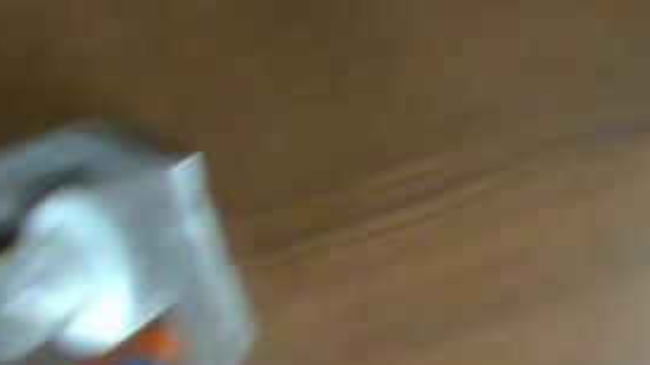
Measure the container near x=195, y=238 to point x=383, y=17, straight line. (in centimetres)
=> 13.5
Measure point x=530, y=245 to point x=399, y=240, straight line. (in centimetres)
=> 6.5
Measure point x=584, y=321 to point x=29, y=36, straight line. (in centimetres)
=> 30.7
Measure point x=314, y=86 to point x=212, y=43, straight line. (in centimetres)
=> 5.3
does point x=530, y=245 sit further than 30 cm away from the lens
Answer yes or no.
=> Yes
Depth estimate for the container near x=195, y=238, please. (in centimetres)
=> 35.4
